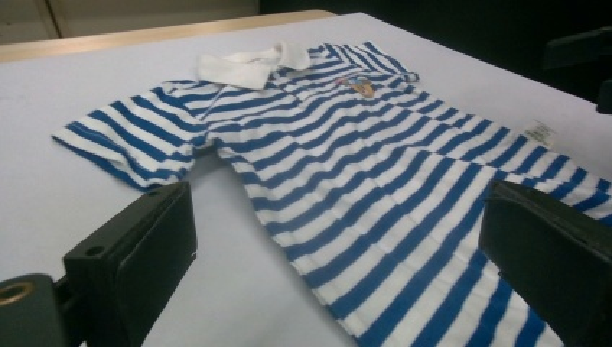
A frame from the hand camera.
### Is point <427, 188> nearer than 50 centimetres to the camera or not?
yes

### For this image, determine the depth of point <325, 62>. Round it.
39 centimetres

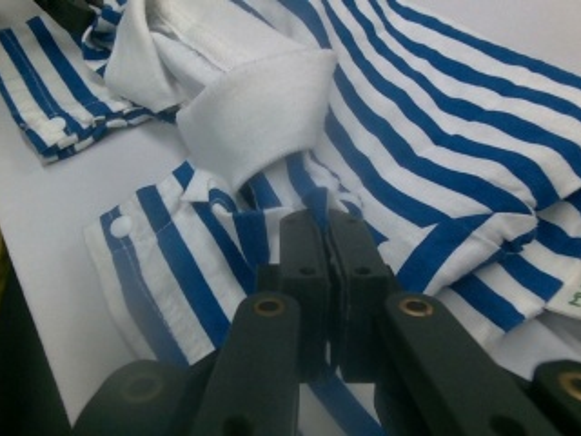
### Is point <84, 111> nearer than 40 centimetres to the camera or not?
yes

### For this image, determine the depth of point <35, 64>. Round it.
22 centimetres

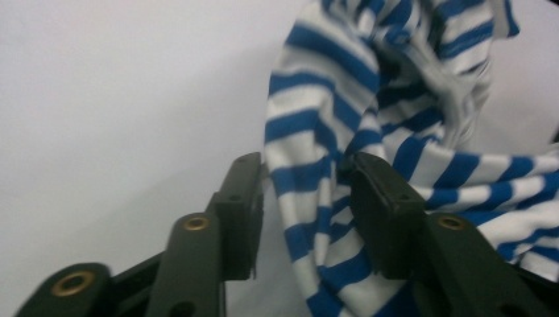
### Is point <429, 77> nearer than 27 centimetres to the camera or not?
yes

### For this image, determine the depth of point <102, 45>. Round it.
18 centimetres

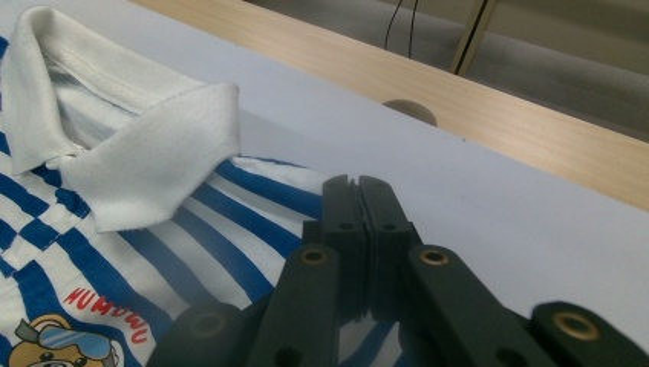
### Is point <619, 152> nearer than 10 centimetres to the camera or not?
no

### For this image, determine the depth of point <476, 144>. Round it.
22 centimetres

